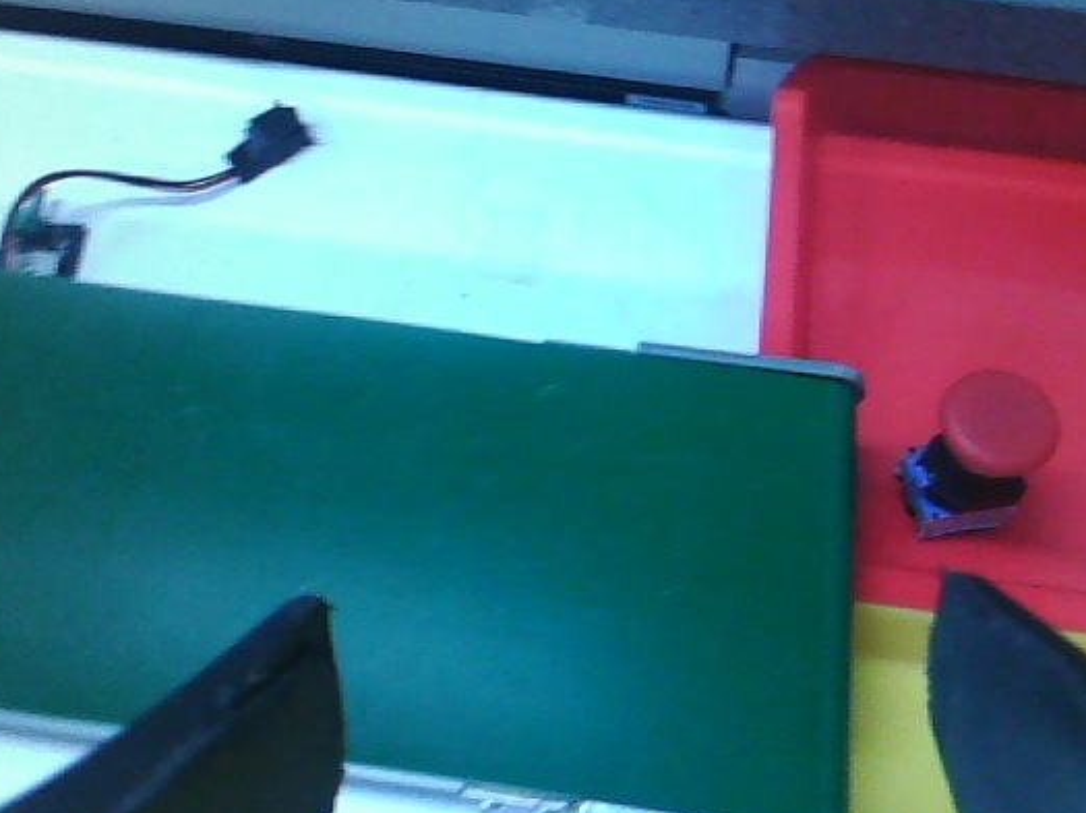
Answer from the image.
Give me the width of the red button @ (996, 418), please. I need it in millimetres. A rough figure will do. 36 mm
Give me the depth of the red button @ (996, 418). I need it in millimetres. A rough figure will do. 333 mm
